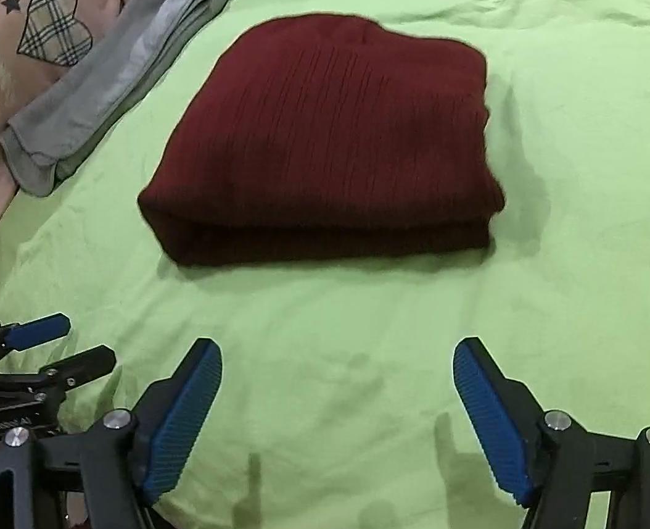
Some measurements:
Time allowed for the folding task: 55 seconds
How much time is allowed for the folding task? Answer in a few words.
55 seconds
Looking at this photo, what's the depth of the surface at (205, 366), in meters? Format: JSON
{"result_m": 0.109}
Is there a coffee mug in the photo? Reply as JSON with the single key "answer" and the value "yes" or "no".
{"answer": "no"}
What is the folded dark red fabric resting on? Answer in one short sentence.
The folded dark red fabric is resting on a light green sheet.
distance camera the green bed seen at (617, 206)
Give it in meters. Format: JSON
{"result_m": 0.157}
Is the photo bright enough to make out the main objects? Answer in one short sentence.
Yes, the scene is lit well enough to make out the main objects.
